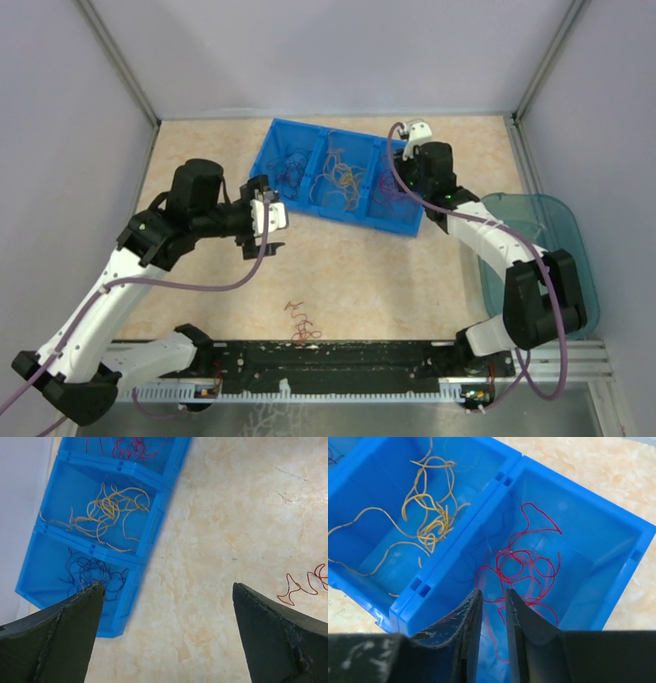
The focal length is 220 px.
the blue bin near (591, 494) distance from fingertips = 147 mm
